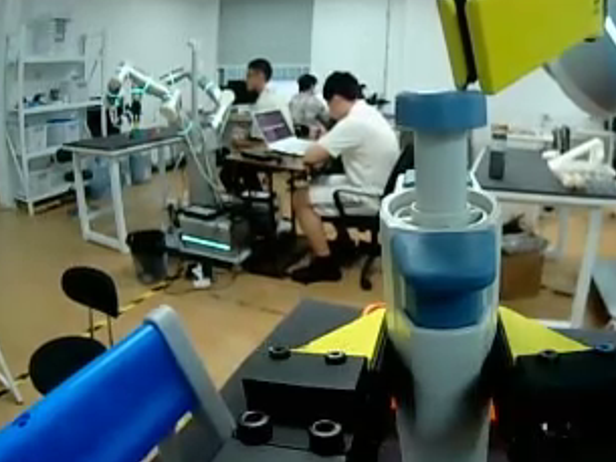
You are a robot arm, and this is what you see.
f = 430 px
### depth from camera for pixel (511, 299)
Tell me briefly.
2.22 meters from the camera.

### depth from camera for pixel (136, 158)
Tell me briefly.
4.84 meters from the camera.

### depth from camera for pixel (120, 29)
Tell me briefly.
4.57 meters from the camera.

